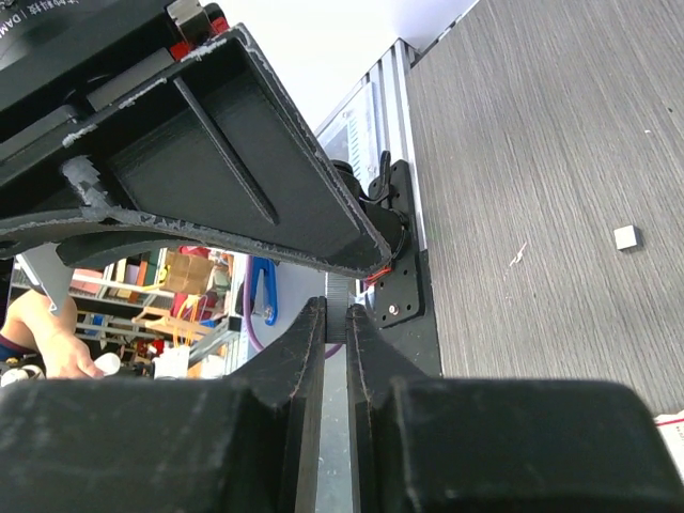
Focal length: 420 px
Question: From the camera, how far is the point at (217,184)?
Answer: 12.6 centimetres

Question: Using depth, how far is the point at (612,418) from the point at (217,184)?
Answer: 11.6 centimetres

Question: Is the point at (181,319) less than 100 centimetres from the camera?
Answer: no

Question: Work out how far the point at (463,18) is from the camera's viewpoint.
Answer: 48.9 centimetres

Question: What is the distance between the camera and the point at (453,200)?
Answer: 43.3 centimetres

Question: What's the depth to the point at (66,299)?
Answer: 64.0 centimetres

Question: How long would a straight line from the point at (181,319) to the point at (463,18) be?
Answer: 226.5 centimetres

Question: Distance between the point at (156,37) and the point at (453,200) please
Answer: 35.6 centimetres

